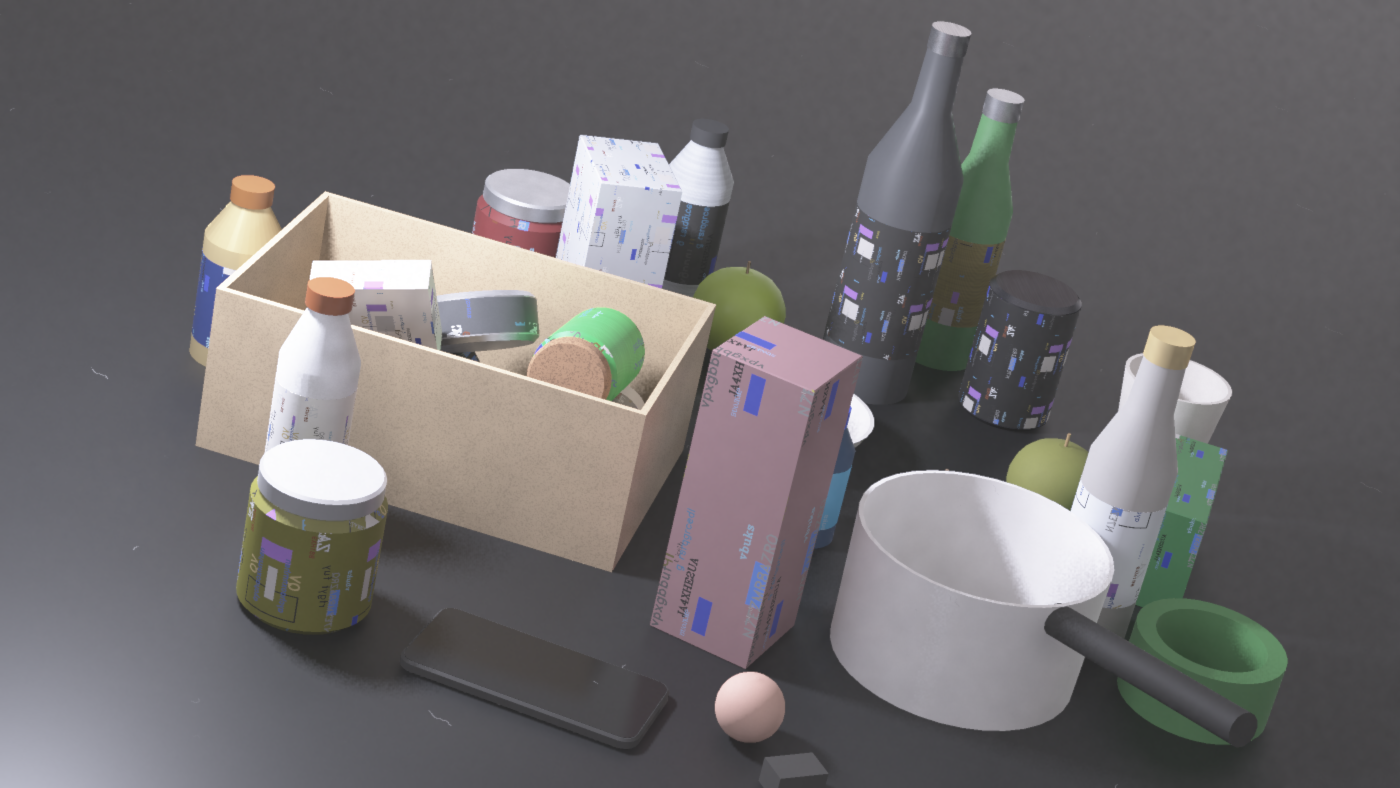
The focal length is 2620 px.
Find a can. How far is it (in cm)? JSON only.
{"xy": [487, 320], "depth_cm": 179.7}
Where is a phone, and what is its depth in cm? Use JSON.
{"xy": [536, 678], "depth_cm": 160.2}
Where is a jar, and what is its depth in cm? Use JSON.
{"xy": [591, 354], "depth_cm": 175.3}
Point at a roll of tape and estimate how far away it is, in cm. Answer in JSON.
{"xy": [1213, 647], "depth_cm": 177.8}
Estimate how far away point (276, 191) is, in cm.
219.6
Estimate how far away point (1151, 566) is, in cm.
184.1
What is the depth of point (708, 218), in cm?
213.5
